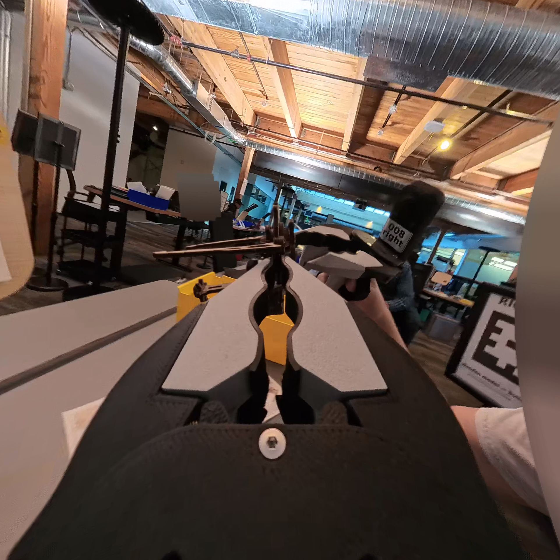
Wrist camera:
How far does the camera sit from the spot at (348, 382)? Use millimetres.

That's 66 mm.

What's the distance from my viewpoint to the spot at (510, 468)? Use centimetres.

Around 27.5 cm.

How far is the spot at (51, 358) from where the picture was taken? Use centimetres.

35.2 cm, roughly.

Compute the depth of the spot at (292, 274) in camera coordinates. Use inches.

Around 4.5 in.

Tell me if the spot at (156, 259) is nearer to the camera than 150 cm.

no

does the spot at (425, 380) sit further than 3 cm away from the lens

yes

